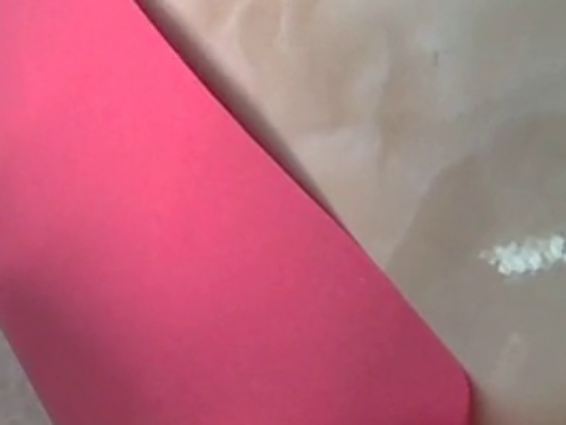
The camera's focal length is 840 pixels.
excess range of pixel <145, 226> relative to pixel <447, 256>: 4.3 cm.
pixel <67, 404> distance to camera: 16.7 cm.
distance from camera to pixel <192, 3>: 11.5 cm.
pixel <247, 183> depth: 11.0 cm.
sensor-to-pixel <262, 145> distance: 10.8 cm.
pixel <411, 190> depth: 9.1 cm.
